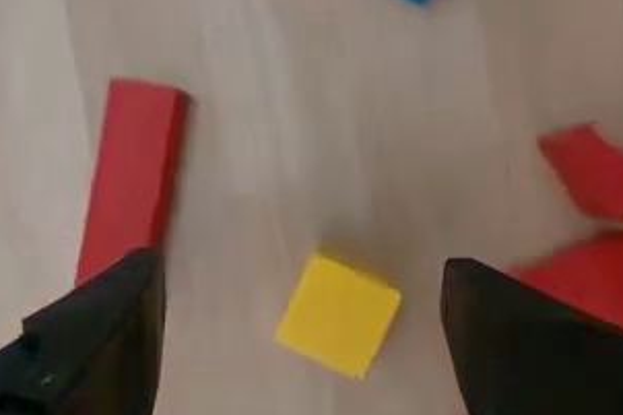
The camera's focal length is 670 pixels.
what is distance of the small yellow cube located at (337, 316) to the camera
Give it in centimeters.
It's 20.2 cm away.
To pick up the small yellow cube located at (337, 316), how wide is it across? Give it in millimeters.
About 30 mm across.
